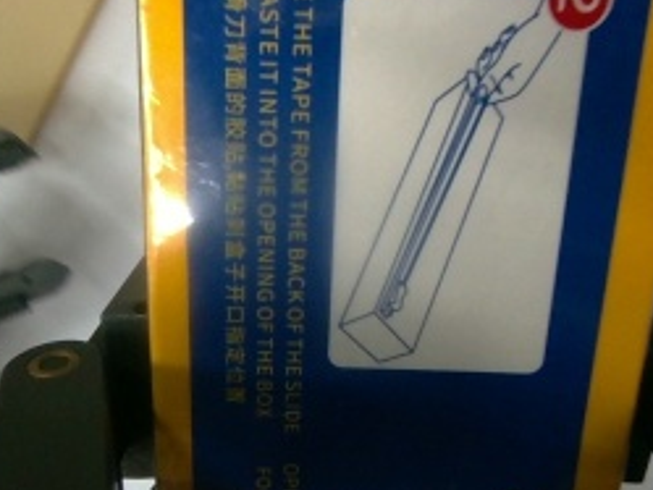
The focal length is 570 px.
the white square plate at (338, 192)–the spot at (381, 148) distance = White square plate not visible
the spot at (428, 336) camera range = 70 mm
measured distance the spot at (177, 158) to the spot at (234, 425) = 35 mm
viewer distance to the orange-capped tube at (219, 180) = Not found
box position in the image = (420, 224)
